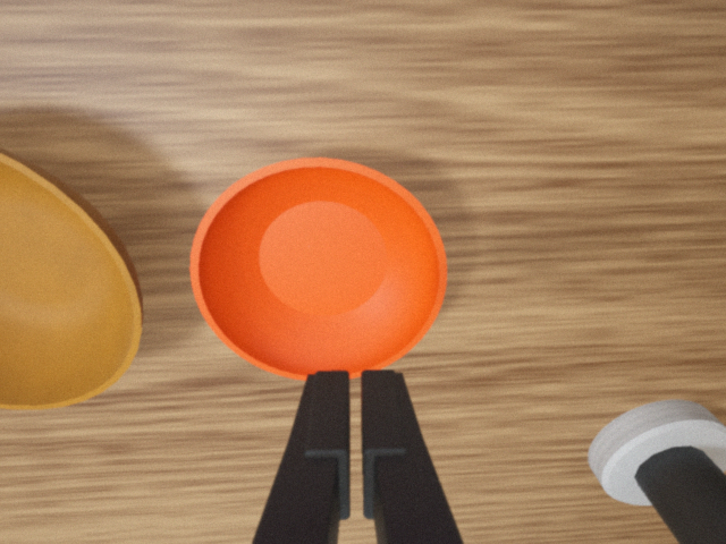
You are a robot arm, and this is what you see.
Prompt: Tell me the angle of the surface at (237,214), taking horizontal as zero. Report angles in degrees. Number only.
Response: 48

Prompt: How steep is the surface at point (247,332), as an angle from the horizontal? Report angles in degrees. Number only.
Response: 54

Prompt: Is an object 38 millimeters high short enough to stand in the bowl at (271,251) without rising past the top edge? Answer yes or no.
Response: No.

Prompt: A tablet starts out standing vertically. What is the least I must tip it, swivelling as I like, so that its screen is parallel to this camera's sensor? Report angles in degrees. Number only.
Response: 62

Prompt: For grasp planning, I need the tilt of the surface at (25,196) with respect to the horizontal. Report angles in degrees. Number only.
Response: 2

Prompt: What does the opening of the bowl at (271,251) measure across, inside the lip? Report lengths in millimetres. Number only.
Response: 108

